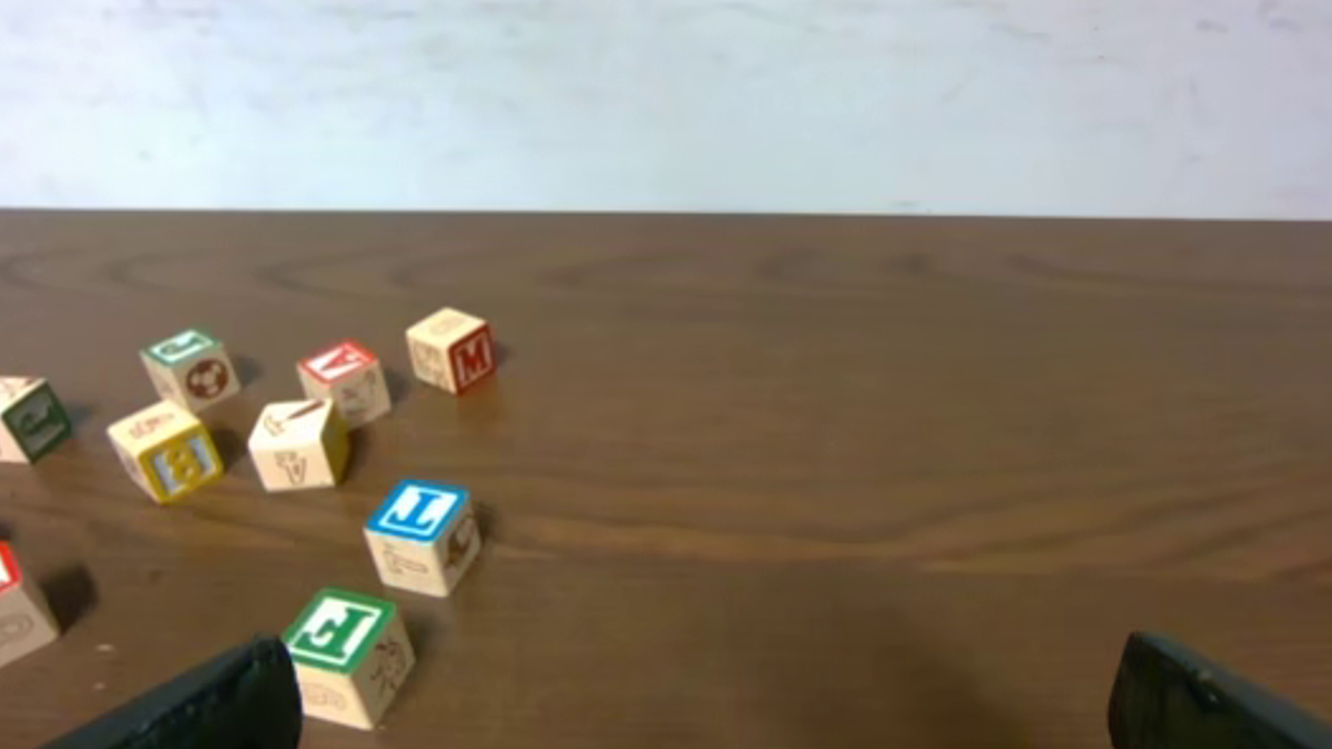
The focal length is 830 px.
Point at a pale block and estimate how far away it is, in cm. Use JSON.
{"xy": [346, 638], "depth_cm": 26.3}
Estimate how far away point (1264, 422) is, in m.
0.39
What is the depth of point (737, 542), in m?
0.34
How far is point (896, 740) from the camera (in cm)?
26.3
